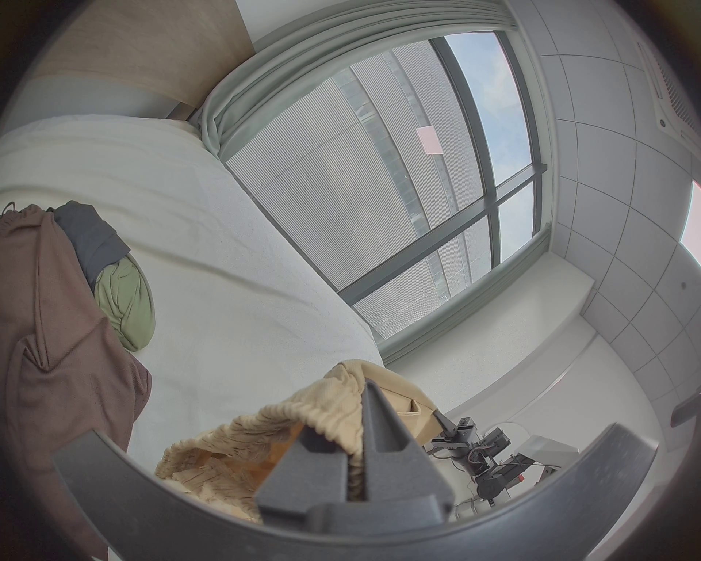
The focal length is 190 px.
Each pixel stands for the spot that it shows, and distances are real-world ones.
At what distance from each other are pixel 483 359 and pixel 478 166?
1.839 meters

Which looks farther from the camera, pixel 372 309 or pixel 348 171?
pixel 372 309

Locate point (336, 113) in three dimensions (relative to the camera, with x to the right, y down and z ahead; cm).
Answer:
(-7.7, -95.0, 86.2)

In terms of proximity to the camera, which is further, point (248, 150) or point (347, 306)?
point (347, 306)

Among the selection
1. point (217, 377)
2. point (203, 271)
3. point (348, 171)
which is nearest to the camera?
point (217, 377)

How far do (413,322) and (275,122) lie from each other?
1.995m

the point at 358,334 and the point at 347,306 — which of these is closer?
the point at 358,334

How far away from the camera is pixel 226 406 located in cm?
25.4

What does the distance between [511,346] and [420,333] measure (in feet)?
3.310

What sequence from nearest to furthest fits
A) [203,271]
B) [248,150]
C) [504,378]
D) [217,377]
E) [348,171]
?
1. [217,377]
2. [203,271]
3. [248,150]
4. [348,171]
5. [504,378]

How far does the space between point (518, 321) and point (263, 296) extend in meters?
2.392

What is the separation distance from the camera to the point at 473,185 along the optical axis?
53.26 inches

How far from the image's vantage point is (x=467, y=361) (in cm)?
169.8

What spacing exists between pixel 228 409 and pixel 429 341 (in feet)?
6.860

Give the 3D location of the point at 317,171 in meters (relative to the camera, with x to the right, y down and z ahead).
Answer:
(-0.196, -0.658, 1.045)

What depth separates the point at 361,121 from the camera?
92.0 centimetres

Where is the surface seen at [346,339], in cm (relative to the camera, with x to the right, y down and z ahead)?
(-1.9, 32.1, 99.9)

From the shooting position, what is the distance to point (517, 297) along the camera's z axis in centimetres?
176.3

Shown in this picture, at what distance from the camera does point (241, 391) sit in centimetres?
30.1

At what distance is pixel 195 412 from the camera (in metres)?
0.198

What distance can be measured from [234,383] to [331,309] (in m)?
0.794

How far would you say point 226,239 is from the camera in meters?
0.531

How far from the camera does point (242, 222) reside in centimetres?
69.0
